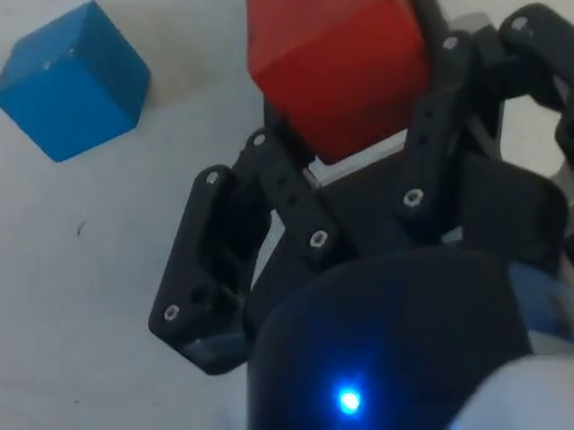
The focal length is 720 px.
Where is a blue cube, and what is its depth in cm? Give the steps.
Pixel: (72, 83)
Endpoints: (21, 128), (127, 43)
Apparent size = √((127 - 21)² + (128 - 43)²) = 136 px
Actual size ≈ 6.7 cm
Depth = focal length × actual size / apparent size = 720 × 6.7 / 136 = 35.5 cm
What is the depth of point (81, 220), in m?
0.46
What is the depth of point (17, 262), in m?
0.49
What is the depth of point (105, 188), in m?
0.44
